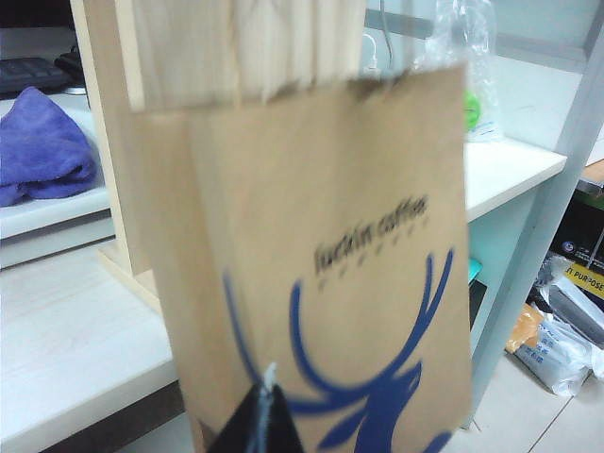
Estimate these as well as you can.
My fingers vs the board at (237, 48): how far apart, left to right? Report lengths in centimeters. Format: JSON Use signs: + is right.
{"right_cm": -3.7}
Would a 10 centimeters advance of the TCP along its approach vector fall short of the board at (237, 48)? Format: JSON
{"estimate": true}
